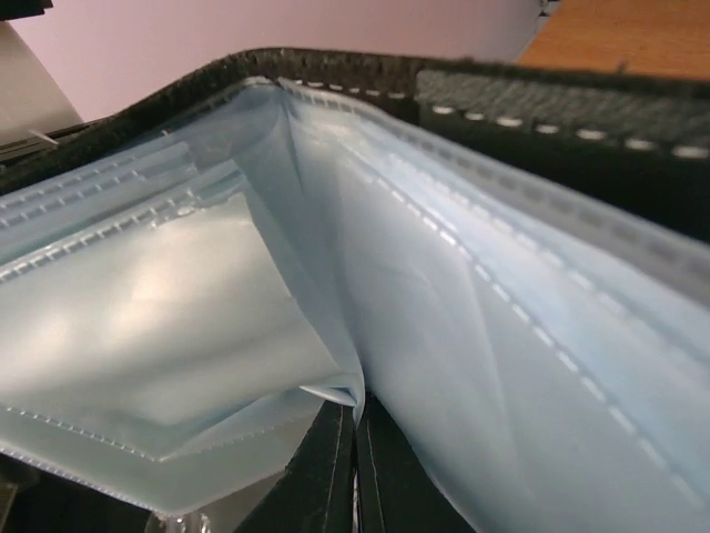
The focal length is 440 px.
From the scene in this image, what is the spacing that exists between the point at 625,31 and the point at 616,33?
12 millimetres

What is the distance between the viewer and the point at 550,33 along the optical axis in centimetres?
72.1

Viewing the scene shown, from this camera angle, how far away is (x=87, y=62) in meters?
0.56

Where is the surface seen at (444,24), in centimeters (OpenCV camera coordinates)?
(15.8, -40.8, 74.1)

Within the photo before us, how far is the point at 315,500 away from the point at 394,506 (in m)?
0.01

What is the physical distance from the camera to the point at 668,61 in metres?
0.56

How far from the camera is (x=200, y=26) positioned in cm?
59.0

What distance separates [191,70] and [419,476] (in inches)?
26.45

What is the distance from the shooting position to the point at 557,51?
0.70 meters

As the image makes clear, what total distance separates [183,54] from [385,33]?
0.32 m

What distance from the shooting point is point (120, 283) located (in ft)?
0.22

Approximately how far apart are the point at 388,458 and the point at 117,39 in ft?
2.18

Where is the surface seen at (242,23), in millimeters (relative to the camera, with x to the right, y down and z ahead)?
(-154, -338, 610)

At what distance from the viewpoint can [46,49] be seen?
533mm

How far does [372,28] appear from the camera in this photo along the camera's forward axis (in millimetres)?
691

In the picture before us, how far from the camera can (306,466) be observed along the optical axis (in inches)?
2.46

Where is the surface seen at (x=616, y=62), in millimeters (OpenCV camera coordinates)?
(374, -283, 610)
